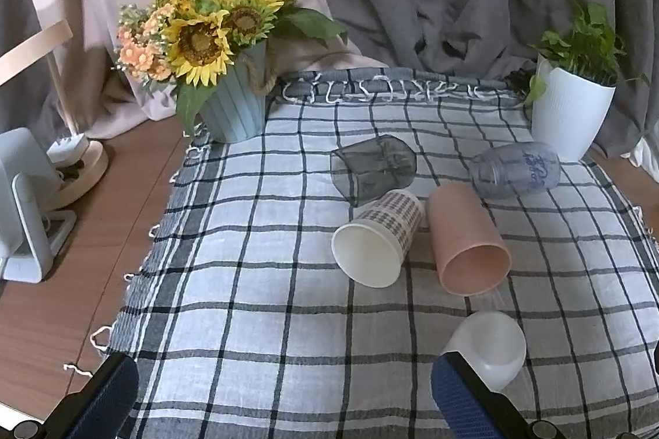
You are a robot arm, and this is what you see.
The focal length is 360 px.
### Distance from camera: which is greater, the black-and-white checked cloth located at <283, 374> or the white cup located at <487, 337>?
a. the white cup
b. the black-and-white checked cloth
b.

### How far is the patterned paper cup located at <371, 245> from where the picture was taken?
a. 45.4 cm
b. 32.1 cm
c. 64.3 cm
b.

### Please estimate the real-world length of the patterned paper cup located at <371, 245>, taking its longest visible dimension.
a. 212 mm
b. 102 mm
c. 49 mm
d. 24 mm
b.

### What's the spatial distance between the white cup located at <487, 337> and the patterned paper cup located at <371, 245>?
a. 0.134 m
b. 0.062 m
a.

